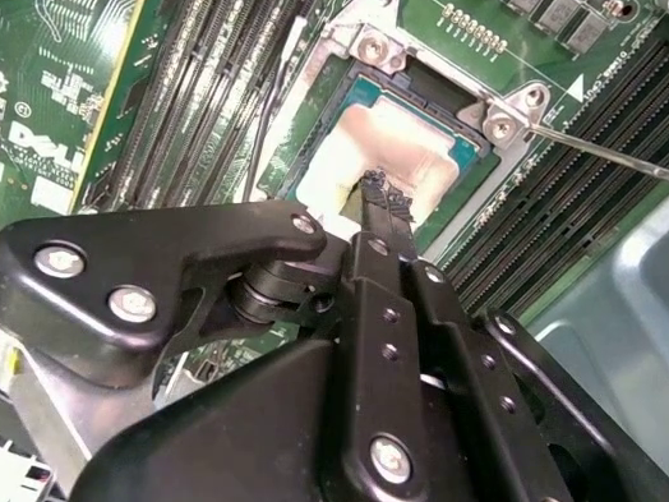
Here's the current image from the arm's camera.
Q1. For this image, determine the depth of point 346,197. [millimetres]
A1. 168 mm

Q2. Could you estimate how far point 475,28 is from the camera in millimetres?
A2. 145 mm

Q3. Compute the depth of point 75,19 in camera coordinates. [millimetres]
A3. 147 mm

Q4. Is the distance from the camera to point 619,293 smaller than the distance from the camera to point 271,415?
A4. no

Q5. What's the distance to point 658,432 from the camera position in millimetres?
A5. 143 mm

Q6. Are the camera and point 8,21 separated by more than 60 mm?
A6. yes

